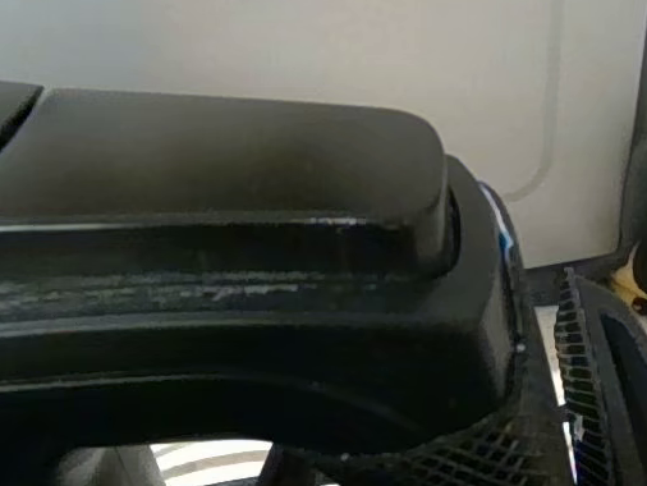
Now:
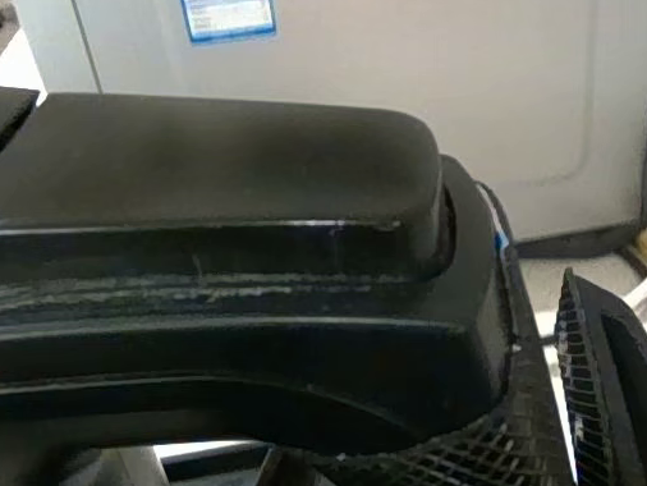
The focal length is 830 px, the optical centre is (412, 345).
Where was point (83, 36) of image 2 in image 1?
out of view
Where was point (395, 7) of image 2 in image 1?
out of view
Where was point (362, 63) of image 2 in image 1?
[210, 18]
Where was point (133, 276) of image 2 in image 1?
on the gripper
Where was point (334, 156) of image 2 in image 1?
on the gripper
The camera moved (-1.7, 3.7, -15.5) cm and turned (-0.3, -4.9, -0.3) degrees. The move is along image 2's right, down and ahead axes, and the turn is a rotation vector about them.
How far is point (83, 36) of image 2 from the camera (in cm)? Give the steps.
In image 1: out of view, so can't triangulate
Depth ≈ 40.5 cm
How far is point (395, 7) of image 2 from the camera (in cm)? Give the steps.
In image 1: out of view, so can't triangulate
Depth ≈ 42.5 cm
